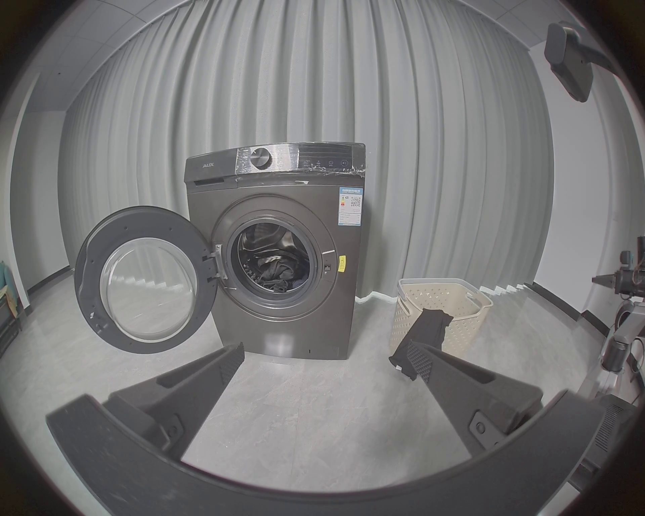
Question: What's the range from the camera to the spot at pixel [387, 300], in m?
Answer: About 1.204 m

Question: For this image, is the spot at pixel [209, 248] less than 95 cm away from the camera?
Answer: Yes

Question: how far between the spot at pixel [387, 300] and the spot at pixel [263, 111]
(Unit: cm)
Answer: About 149.3 cm

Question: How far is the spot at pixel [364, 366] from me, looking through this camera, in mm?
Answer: About 696 mm

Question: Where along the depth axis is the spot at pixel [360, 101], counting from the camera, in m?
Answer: About 0.821 m

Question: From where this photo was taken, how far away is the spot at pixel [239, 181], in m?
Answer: About 0.476 m

